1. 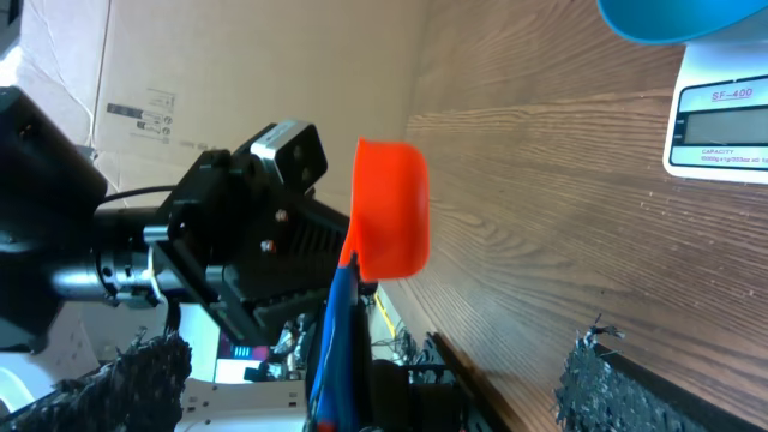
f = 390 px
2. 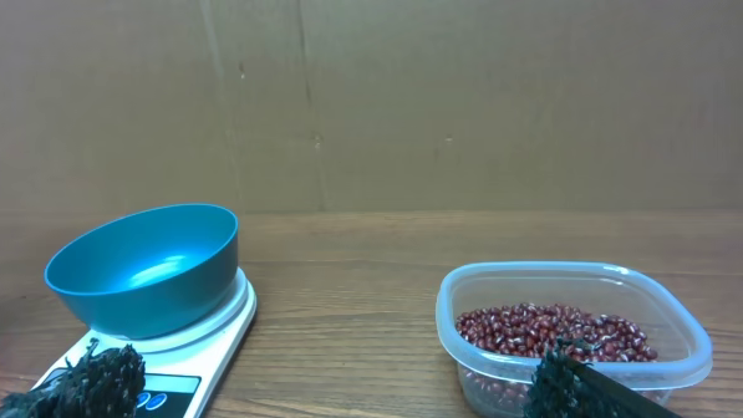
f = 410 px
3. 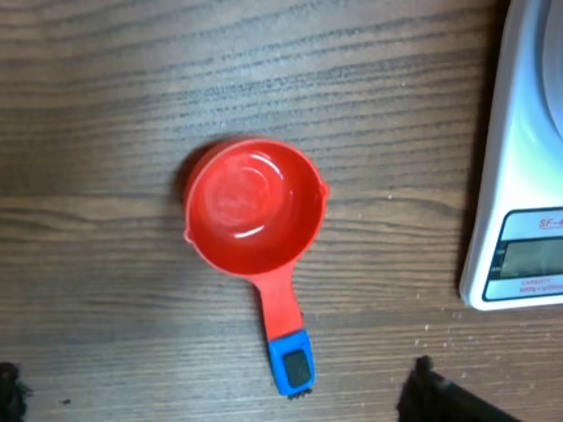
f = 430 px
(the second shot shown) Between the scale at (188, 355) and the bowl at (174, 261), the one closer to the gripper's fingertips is the scale.
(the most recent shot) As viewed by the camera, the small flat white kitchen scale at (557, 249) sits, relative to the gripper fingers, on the right.
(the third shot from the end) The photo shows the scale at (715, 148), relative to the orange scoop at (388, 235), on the right.
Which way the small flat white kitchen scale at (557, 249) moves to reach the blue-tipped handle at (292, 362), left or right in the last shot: left.
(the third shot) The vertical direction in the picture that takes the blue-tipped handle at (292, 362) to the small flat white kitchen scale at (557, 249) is up.
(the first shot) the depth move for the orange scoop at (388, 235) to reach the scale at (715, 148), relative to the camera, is farther
